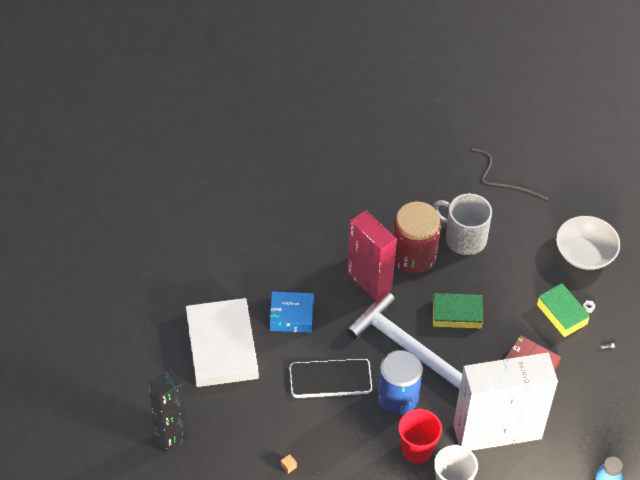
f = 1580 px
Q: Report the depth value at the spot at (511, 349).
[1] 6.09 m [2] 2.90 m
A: [2] 2.90 m
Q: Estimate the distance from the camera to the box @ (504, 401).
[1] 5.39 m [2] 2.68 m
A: [2] 2.68 m
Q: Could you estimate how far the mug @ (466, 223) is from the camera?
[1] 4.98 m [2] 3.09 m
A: [2] 3.09 m
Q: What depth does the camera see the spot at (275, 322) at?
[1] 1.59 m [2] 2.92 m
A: [2] 2.92 m
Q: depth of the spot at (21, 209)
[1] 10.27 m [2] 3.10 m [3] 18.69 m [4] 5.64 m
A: [2] 3.10 m
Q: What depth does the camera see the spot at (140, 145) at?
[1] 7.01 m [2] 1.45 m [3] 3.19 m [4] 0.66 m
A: [3] 3.19 m
